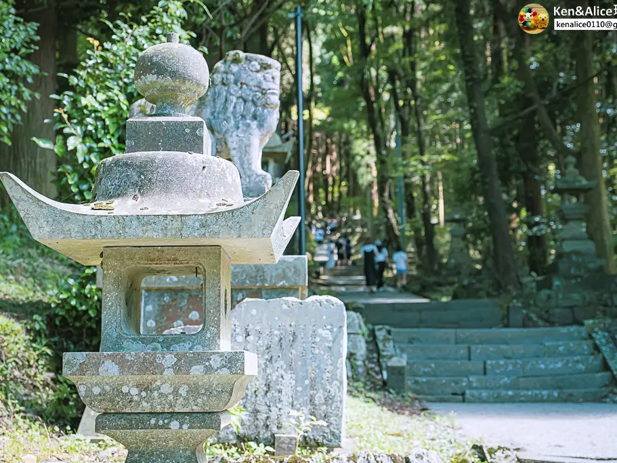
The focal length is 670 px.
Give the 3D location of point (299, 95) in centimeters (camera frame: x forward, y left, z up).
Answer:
(807, 11, 164)

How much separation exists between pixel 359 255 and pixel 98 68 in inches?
1233

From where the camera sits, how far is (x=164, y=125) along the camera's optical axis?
3756 mm

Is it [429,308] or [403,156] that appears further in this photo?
[403,156]

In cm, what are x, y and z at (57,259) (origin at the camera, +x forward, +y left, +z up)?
(1028, 386, -44)

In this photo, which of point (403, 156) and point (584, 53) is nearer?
point (584, 53)

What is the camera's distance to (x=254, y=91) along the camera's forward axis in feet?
21.1

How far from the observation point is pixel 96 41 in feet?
25.1

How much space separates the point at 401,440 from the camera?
6.17 m

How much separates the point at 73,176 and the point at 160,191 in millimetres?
4170

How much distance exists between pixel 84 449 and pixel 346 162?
3995cm

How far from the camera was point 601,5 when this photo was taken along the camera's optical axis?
48.9 ft

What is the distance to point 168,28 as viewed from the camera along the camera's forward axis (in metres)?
8.27

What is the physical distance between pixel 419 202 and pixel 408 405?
21.3 meters

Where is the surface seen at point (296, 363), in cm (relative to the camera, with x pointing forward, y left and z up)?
(546, 10, -108)

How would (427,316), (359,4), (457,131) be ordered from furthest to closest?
1. (457,131)
2. (359,4)
3. (427,316)

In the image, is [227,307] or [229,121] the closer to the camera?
[227,307]

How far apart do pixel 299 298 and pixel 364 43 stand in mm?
19336

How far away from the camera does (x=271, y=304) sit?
18.1 ft

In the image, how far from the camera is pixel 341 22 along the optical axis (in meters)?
21.7

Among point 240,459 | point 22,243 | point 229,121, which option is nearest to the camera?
point 240,459

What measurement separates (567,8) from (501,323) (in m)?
7.66

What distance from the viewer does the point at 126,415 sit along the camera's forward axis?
353 centimetres
